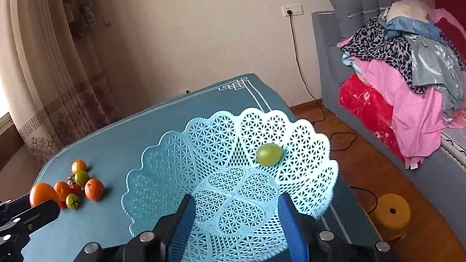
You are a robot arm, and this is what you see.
<question>Can the hand, opened 5 cm, get around the green tomato at (270, 154)?</question>
<answer>yes</answer>
<question>Let me check the distance from the green tomato at (270, 154) to the yellow stool at (390, 218).</question>
<answer>approximately 77.2 cm</answer>
<question>If you stretched a string from the white wall socket at (297, 8) straight to the orange fruit at (93, 188), how long would it be?</question>
<answer>approximately 167.4 cm</answer>
<question>How far is the yellow stool at (390, 218) from me, looking through this camera?</question>
<answer>approximately 60.9 cm</answer>
<question>Compute the depth of the green tomato at (270, 154) in camera coordinates.</question>
<answer>approximately 23.0 cm</answer>
